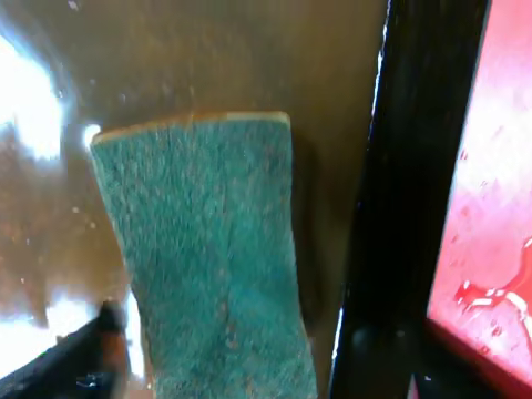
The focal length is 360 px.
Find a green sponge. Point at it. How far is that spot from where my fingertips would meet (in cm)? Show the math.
Where the fingertips would meet: at (260, 328), depth ≈ 9.5 cm
Green sponge: at (194, 172), depth ≈ 9.4 cm
Forward = object depth - fingertip depth = 9.4 - 9.5 = -0.1 cm
Right of the fingertips ≈ -1.7 cm
Down from the fingertips ≈ -4.1 cm
Straight-line distance = √(forward² + right² + down²) = √((-0.1)² + (-1.7)² + (-4.1)²) = 4.4 cm
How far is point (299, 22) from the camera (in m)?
0.117
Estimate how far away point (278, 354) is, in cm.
11.1
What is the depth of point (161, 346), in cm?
10.5
